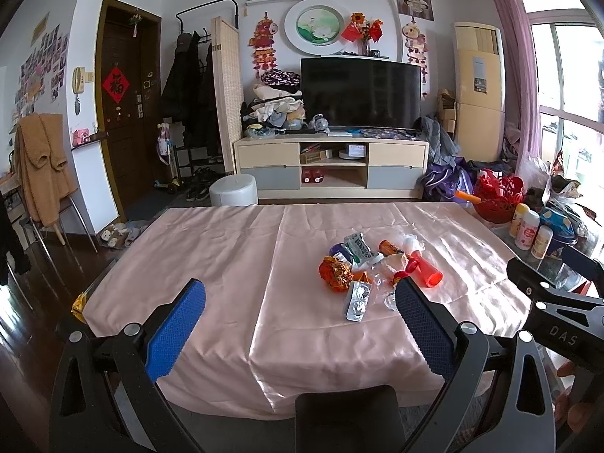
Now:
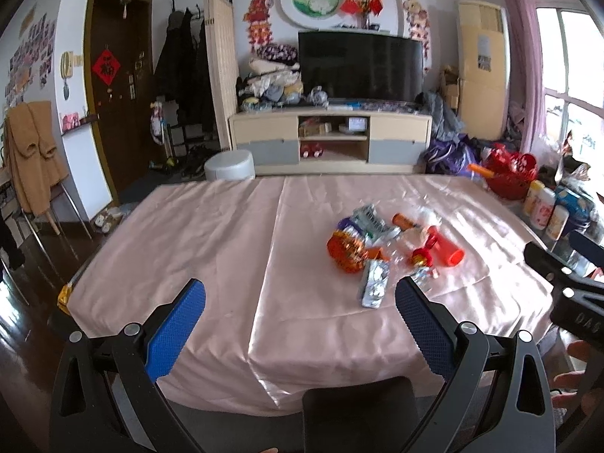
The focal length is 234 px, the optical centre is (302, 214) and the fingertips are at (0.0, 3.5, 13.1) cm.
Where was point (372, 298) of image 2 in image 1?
[355, 313]
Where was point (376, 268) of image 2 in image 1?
[358, 288]
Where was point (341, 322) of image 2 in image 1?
[327, 332]
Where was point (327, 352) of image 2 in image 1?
[315, 356]
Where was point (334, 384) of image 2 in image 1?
[322, 389]
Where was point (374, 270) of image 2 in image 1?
[357, 290]
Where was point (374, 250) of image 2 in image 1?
[359, 273]
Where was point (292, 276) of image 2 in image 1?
[288, 294]
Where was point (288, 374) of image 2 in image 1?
[282, 376]
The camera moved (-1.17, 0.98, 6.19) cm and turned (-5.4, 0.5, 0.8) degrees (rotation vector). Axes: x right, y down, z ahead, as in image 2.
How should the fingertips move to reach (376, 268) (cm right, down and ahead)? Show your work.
In image 1: (358, 288)
Lens distortion: small
Without the rotation = (358, 288) rotated by (5.4, -0.5, -0.8) degrees = (355, 264)
Shift in x = 355 - 376 = -21 px
Pixels from centre = 355 - 302 = 53 px
Depth = (focal length · move right - pixels from centre · move ahead) / shift = (234 · (-1.17) - 53 · 6.19) / (-21) = (-273.78 - 328.07) / (-21) = -601.85 / (-21) = 28.7 cm
Right of the camera ≈ 9.6 cm
Down from the camera ≈ 7.0 cm
Offset = (right, down, depth) - fingertips = (9.6, 7.0, 28.7) - (0.0, 3.5, 13.1) = (9.6, 3.5, 15.6) cm
Between the fingers? no
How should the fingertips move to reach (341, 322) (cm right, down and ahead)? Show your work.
In image 1: (327, 332)
Lens distortion: too large to triangulate
Depth by eye ≈ 26.8 cm
Right of the camera ≈ 5.0 cm
Down from the camera ≈ 13.5 cm
Offset = (right, down, depth) - fingertips = (5.0, 13.5, 26.8) - (0.0, 3.5, 13.1) = (5.0, 10.0, 13.7) cm
Between the fingers? no
